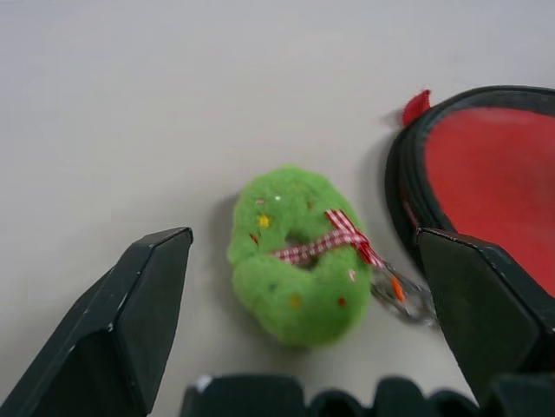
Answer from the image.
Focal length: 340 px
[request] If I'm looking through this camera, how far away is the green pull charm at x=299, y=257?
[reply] Approximately 0.133 metres.
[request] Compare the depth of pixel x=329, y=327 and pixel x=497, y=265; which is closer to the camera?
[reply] Pixel x=497, y=265 is in front.
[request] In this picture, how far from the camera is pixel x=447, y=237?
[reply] Approximately 0.089 metres.
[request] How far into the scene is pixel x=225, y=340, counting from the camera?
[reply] Close to 0.119 metres.
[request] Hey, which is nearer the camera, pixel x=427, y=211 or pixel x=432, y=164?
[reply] Pixel x=427, y=211 is closer to the camera.
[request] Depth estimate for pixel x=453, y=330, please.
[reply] Roughly 0.082 metres.
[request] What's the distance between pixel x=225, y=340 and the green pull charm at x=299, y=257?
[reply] approx 0.040 metres
